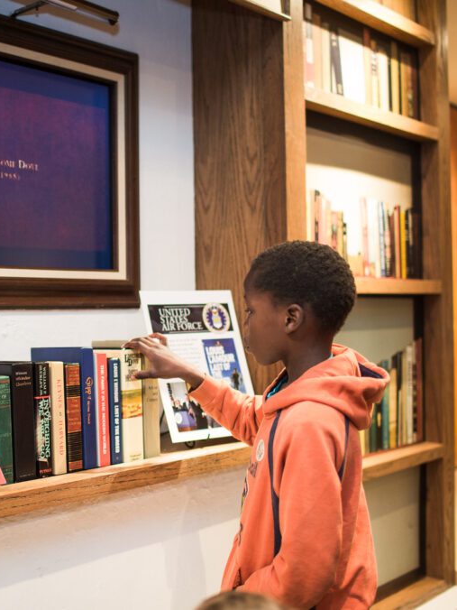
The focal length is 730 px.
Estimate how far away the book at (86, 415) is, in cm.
158.2
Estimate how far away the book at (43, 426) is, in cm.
150.2
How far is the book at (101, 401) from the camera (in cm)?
160.6
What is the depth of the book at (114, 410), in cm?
163.4
